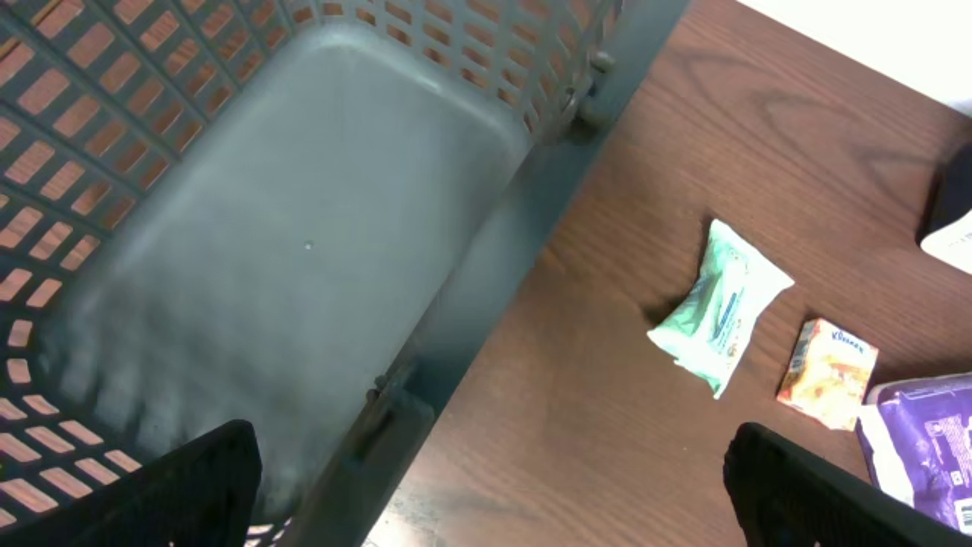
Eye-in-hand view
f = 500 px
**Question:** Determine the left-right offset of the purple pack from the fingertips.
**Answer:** 12.7 inches to the right

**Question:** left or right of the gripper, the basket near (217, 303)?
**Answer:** left

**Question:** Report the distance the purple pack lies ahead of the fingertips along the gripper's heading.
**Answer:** ~8.5 inches

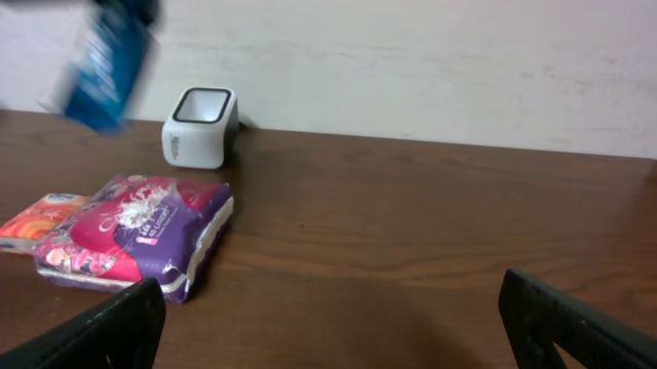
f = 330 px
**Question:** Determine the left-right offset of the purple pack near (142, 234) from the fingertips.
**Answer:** 6.1 inches to the left

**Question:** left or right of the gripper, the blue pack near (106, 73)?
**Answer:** left

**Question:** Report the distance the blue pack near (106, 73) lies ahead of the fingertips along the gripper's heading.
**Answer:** ~4.4 inches

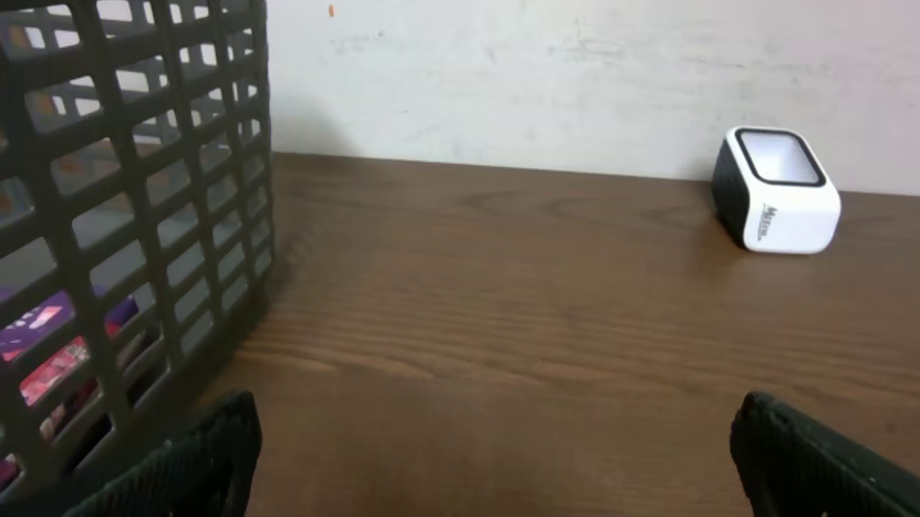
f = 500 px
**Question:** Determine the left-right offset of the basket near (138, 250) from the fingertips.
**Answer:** 6.4 inches to the left

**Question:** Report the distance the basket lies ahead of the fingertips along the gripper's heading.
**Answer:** ~5.2 inches

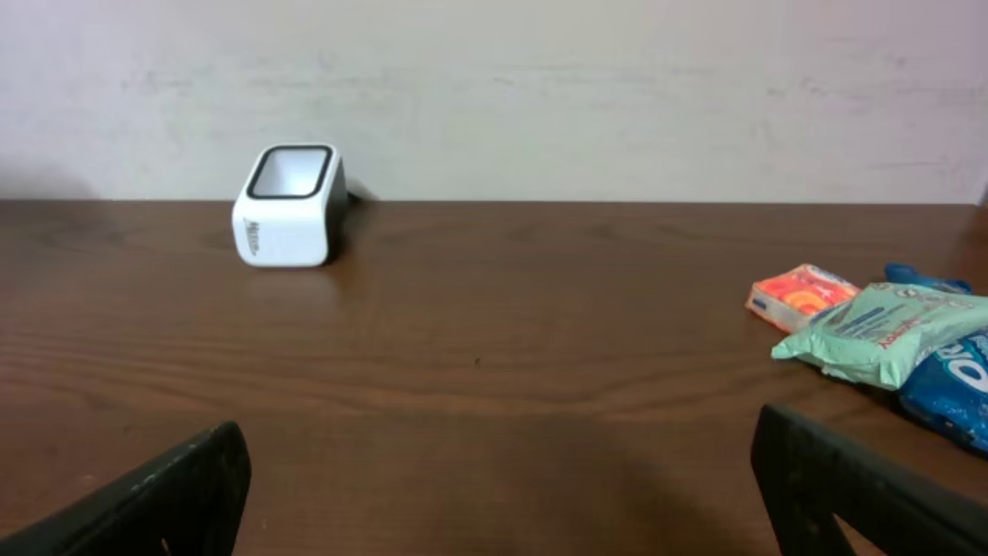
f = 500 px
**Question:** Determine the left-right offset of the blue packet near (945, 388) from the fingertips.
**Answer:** 10.9 inches to the right

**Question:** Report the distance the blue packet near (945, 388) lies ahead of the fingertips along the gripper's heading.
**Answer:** ~6.9 inches

